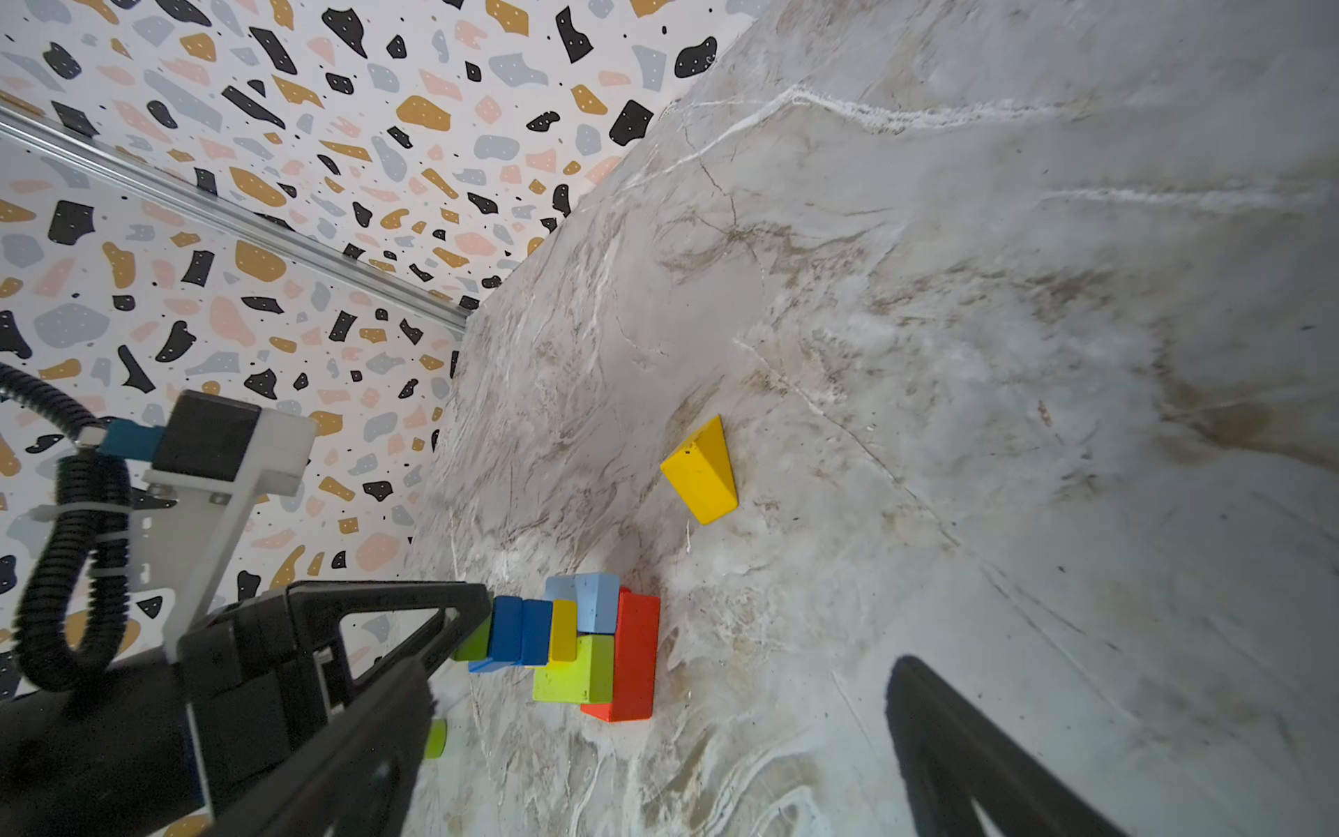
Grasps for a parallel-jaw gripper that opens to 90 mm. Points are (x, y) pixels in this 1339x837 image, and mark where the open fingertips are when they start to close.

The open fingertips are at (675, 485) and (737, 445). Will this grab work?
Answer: Yes

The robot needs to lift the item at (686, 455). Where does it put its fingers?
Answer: [[663, 498], [752, 428]]

